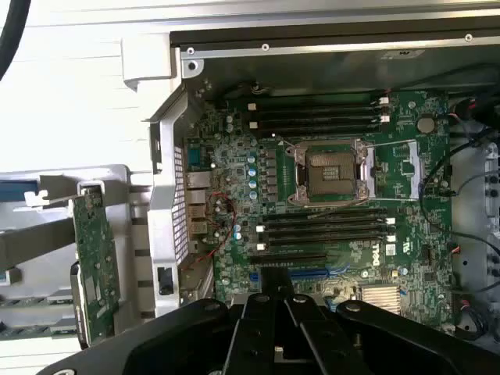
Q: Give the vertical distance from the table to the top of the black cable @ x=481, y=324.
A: 2.1cm.
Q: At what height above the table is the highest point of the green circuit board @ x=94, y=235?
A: 8.0cm.
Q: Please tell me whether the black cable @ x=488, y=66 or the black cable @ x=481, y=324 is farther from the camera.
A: The black cable @ x=481, y=324.
